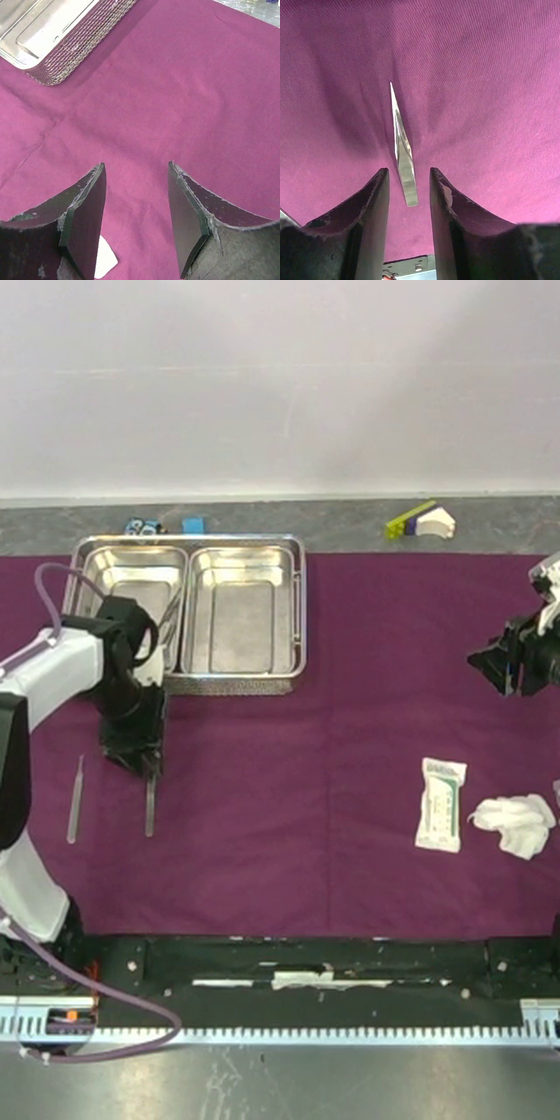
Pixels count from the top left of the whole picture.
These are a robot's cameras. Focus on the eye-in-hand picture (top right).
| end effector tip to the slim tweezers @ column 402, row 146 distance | 1.6 cm |
